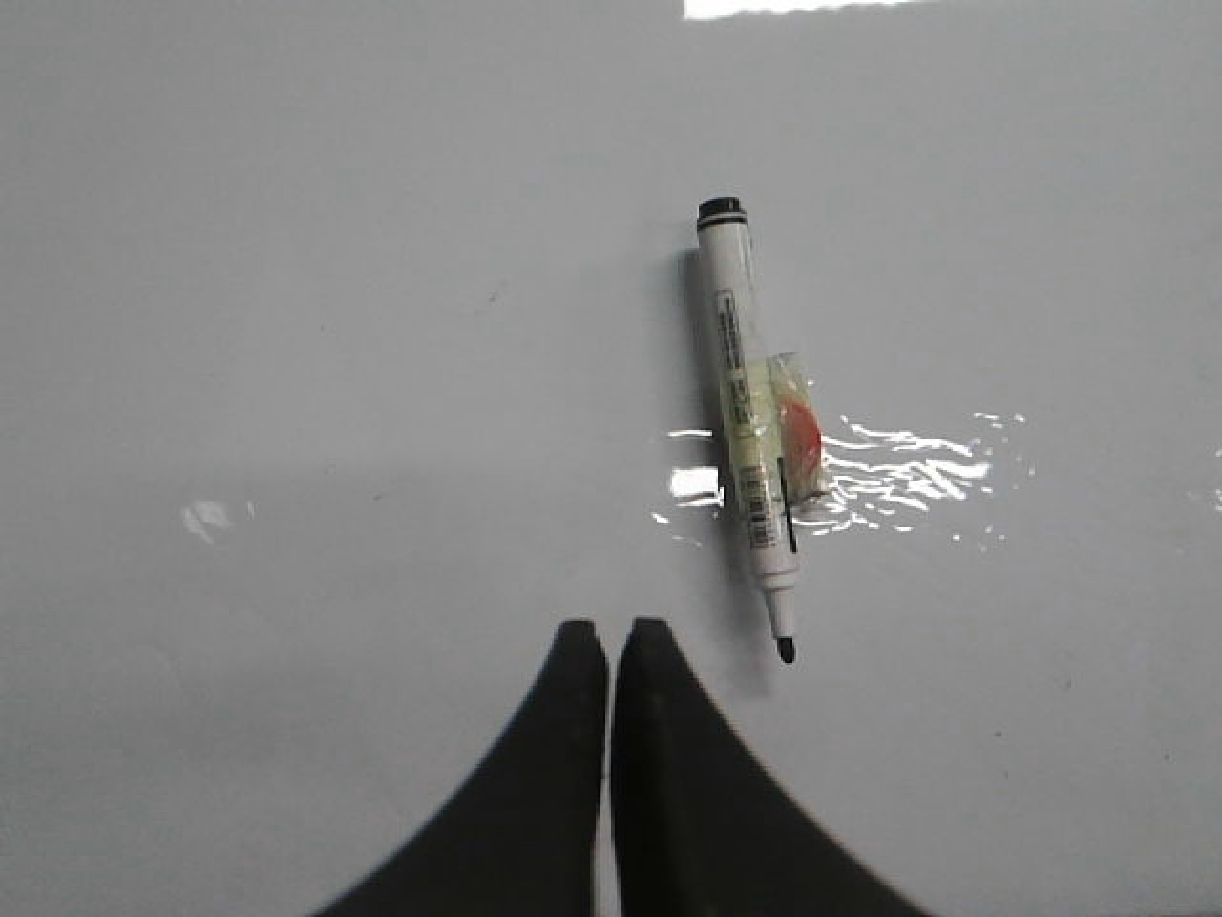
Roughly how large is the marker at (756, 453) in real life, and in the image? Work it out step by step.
Real size ≈ 13.6 cm
Edge pixels: (715, 200), (790, 662)
Apparent size = √((790 − 715)² + (662 − 200)²) = 468 px
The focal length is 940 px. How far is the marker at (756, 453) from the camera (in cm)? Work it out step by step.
Depth = focal length × real size / apparent size = 940 × 13.6 / 468 = 27.3 cm
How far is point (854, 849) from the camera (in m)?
0.285
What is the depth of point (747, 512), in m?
0.273
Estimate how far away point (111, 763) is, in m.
0.285
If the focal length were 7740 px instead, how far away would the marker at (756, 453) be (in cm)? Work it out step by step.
Depth = focal length × real size / apparent size = 7740 × 13.6 / 468 = 224.9 cm
